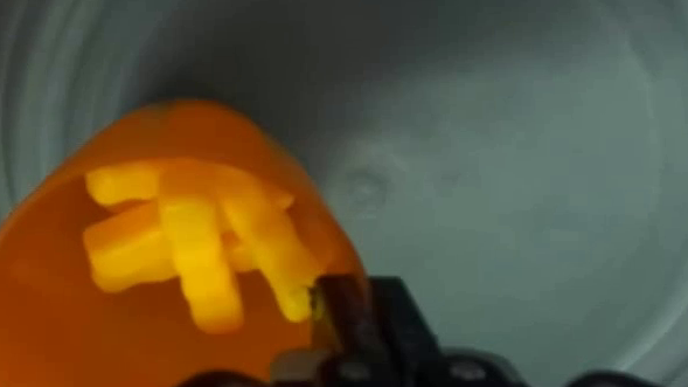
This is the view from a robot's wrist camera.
As far as I can tell, point 403,213 is 244 mm from the camera.
Point 326,70 sits 225 mm from the camera.
Point 458,296 has a depth from the camera of 256 mm.
Ranking point 331,311 and point 39,122 by depth, the farther comes out as point 39,122.
The nearer to the camera, of point 683,302 and point 94,381, is point 94,381.
